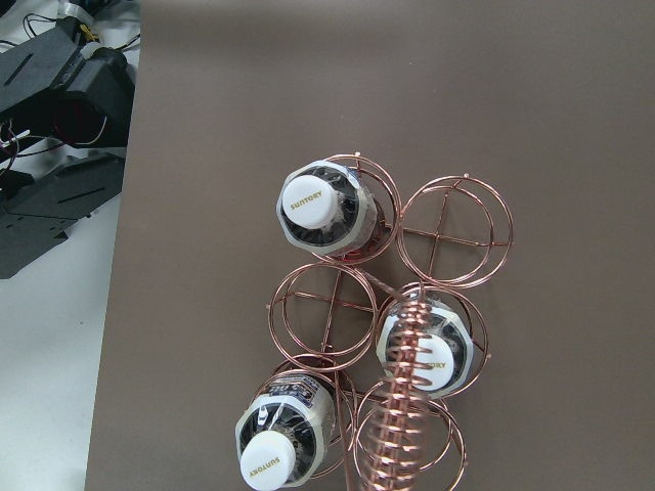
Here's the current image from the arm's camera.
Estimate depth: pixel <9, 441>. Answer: ~62.7 cm
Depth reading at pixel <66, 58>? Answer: ~48.5 cm
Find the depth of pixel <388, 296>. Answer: ~48.2 cm
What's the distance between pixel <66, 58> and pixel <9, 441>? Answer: ~49.7 cm
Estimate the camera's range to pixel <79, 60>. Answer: ~48.7 cm
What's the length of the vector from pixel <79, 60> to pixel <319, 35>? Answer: ~24.8 cm
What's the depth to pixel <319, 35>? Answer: ~48.9 cm
